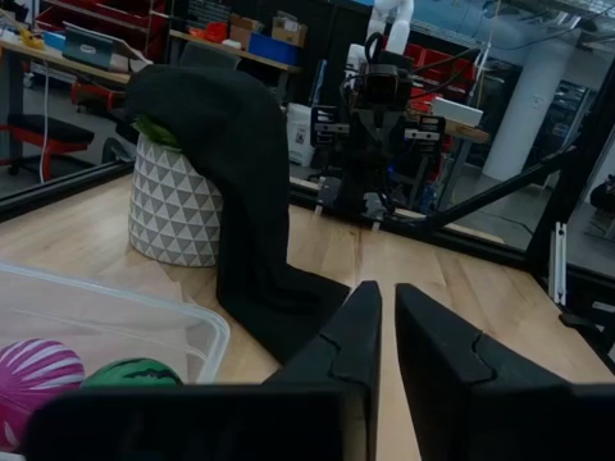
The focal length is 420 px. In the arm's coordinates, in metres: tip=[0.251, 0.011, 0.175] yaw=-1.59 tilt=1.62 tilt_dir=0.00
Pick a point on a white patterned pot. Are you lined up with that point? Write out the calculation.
White patterned pot: pixel (176, 204)
Spot straight below the gripper: below the picture
Offset right in the picture: about -0.172 m
Offset up in the picture: about 0.324 m
Picture right, in the arm's axes = (cos(yaw), sin(yaw)) = (cos(-1.59), sin(-1.59)) = (-0.019, -1.000)
Picture up, in the arm's axes = (-sin(yaw), cos(yaw)) = (1.000, -0.019)
Move = offset right * picture right + offset up * picture up = -0.172 * (-0.019, -1.000) + 0.324 * (1.000, -0.019) = (0.327, 0.166) m
New position = tip + move = (0.251, 0.011) + (0.327, 0.166) = (0.578, 0.177) m
Distance to move = sqrt(0.327^2 + 0.166^2) = 0.367 m
Lined up (within 0.02 m)? 0.367 >= 0.02, so no
